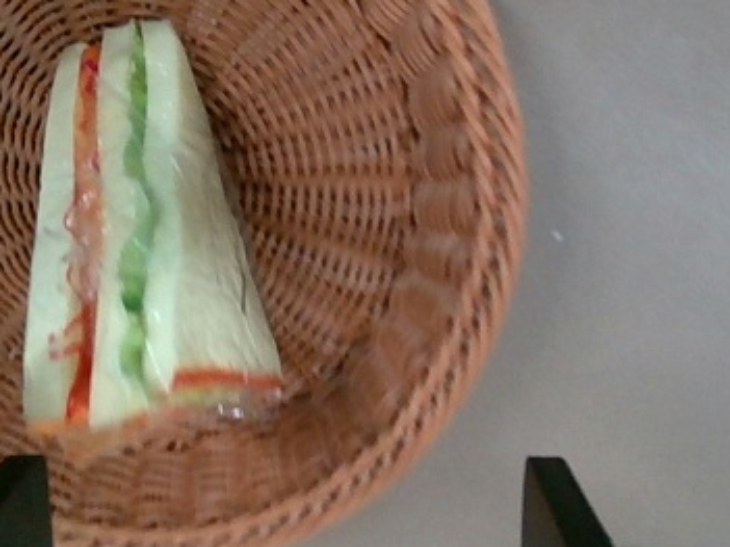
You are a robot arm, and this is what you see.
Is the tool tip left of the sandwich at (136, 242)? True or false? false
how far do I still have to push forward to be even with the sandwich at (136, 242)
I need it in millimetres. 82 millimetres
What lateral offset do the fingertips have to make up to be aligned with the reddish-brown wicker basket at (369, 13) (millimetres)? right by 19 millimetres
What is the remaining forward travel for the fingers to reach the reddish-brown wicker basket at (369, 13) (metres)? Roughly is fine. 0.15 metres
